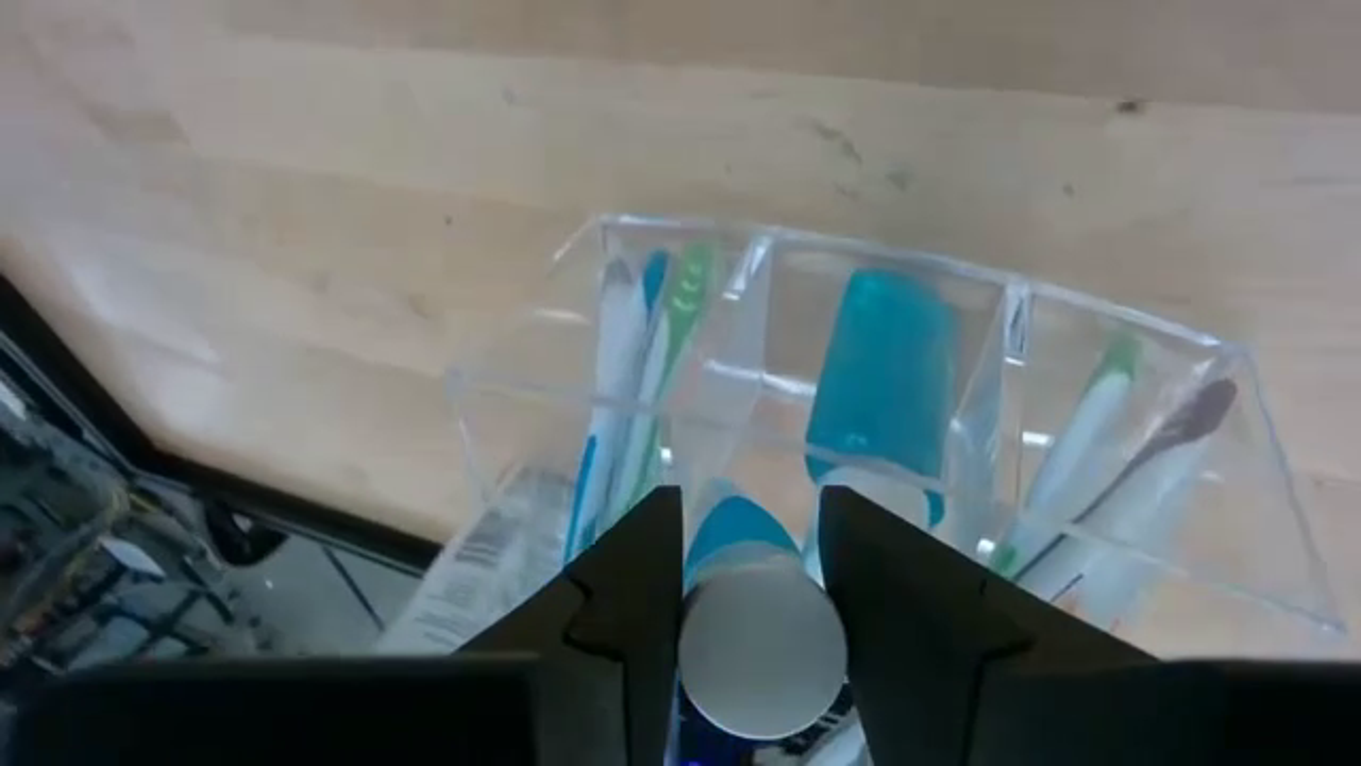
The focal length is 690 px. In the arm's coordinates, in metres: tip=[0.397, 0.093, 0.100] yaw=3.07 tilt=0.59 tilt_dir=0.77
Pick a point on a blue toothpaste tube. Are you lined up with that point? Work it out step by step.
Blue toothpaste tube: pixel (749, 637)
Where the gripper would land: (890, 206)
Offset right in the image ≈ 0.009 m, ignoring height (the point only appears left of the landing spot because of the viewpoint)
Offset up in the image ≈ 0.006 m, ignoring height (the point only appears below the landing spot because of the viewpoint)
Image right, in the arm's axes = (cos(yaw), sin(yaw)) = (cos(3.07), sin(3.07)) = (-0.997, 0.072)
Image up, in the arm's axes = (-sin(yaw), cos(yaw)) = (-0.072, -0.997)
Move = offset right × image right + offset up × image up = 0.009 × (-0.997, 0.072) + 0.006 × (-0.072, -0.997) = (-0.009, -0.005) m
Goal = tip + move = (0.397, 0.093) + (-0.009, -0.005) = (0.388, 0.088) m
Length of the move = √((-0.009)² + (-0.005)²) = 0.010 m
Lined up (within 0.02 m)? 0.010 < 0.02, so yes
